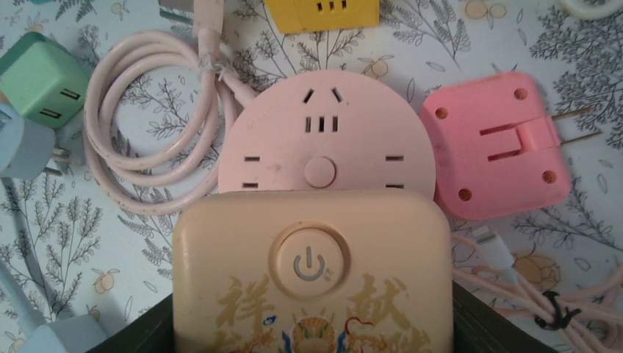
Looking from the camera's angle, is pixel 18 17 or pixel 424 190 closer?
pixel 424 190

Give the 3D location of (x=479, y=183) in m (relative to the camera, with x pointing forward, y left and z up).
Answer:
(0.143, -0.076, -0.002)

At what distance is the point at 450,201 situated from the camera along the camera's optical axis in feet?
0.474

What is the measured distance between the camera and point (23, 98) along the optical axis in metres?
0.189

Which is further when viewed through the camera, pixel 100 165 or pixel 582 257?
pixel 100 165

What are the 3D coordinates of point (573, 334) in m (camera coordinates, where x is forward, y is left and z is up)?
(0.128, -0.107, -0.064)

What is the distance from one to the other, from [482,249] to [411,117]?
0.062 metres

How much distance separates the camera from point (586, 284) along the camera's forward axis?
142mm

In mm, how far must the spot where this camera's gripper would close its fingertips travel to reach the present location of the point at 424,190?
67

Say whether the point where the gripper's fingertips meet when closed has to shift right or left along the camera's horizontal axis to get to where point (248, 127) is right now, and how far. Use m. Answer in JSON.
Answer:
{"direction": "left", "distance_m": 0.033}

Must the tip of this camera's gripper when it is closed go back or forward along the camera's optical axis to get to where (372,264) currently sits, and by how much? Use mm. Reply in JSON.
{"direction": "back", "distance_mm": 34}

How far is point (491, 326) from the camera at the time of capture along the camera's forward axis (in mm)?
61

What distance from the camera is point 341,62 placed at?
0.181 meters

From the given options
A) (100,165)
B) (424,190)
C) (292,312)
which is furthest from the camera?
(100,165)

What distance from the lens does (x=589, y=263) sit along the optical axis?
0.143 metres

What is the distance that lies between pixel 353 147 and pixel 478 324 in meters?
0.093

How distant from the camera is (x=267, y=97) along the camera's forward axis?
0.154 meters

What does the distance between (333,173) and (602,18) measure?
15.8cm

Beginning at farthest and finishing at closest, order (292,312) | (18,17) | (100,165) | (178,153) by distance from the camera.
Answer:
(18,17)
(100,165)
(178,153)
(292,312)

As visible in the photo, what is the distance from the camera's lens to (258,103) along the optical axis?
0.506 ft

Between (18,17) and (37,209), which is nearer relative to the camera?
(37,209)

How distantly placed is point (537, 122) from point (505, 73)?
0.027 meters

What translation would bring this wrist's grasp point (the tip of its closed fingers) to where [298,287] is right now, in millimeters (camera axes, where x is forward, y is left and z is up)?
(-35, 5, 13)

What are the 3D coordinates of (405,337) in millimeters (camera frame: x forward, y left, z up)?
(61, -18, -31)

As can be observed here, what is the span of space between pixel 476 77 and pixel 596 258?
0.102 m

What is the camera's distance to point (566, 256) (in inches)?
5.71

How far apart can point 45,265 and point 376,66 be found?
0.782ft
